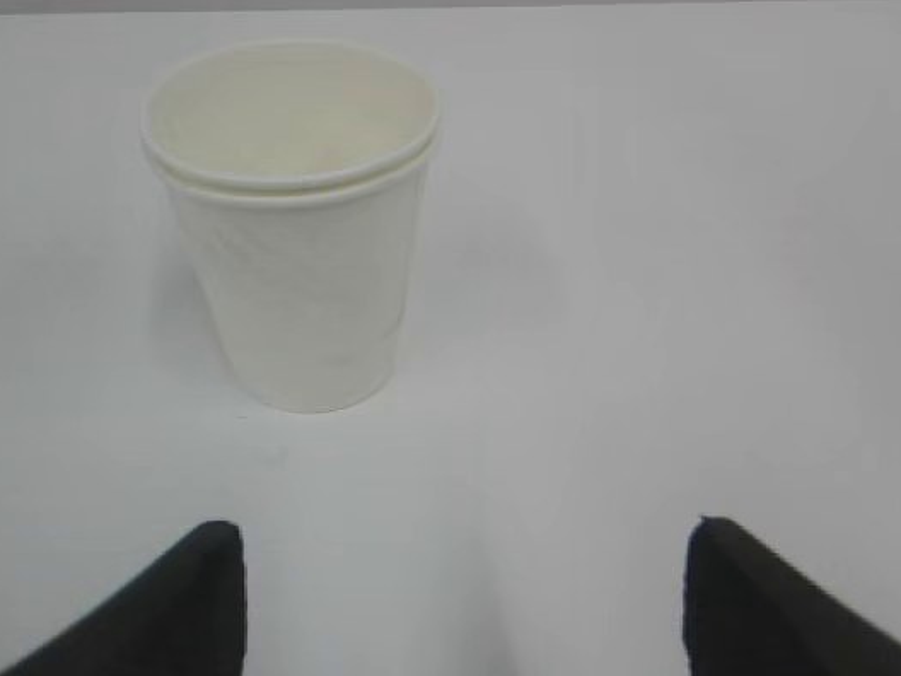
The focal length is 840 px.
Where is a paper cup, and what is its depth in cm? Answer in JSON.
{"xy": [290, 149], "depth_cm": 23.7}
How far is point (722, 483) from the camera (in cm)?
23.3
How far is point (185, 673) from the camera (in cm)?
9.3
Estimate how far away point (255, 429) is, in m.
0.24
